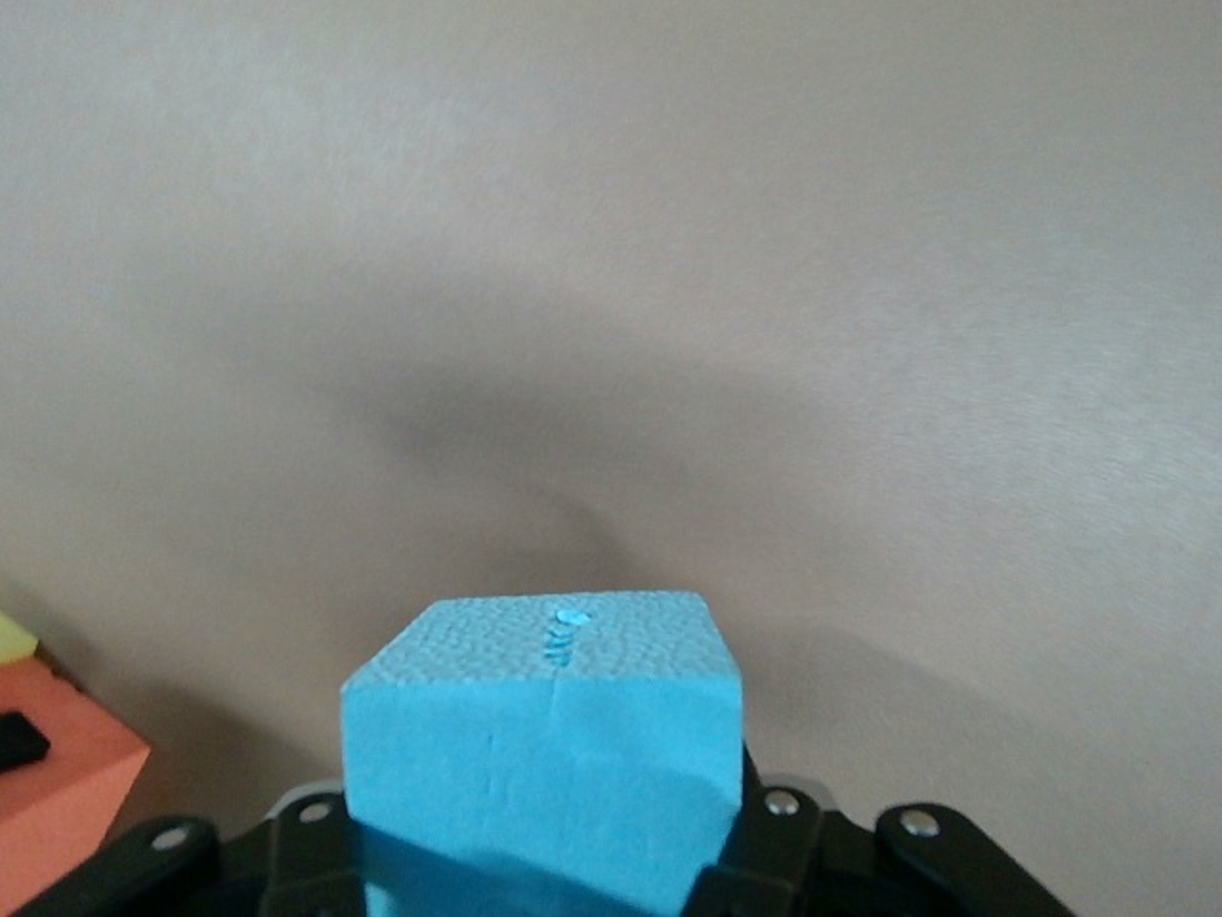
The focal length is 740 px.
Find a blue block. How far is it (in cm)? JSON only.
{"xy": [545, 744], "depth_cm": 10.1}
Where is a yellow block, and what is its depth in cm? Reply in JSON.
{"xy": [20, 644], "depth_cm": 28.1}
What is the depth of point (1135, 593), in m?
0.197
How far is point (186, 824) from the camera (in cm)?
10.8
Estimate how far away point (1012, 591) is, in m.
0.204
